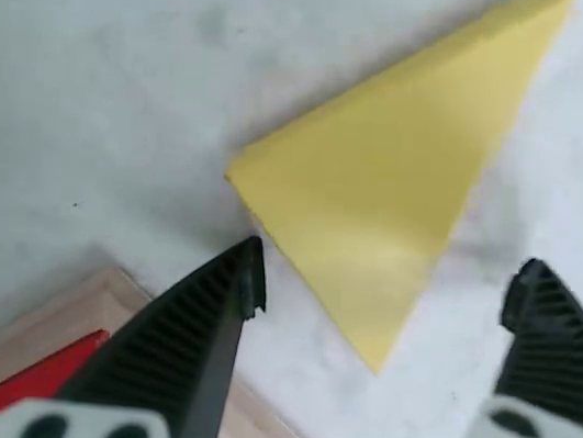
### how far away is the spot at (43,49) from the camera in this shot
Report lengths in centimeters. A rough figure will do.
10 centimeters.

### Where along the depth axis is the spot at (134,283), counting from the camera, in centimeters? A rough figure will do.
13 centimeters.

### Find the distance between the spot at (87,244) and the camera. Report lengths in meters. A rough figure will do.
0.13 meters.

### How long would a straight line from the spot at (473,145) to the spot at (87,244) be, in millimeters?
95 millimeters.

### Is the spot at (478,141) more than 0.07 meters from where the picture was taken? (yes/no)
Yes.

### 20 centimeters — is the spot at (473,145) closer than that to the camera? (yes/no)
Yes.

